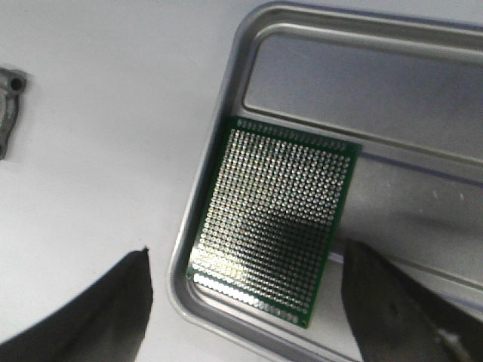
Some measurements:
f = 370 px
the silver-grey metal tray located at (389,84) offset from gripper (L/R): 2.3 in to the right.
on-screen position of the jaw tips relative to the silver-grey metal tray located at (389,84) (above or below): Below.
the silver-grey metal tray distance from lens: 6.2 in.
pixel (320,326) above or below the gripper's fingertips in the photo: Below.
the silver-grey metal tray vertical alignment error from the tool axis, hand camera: 2.0 in up.
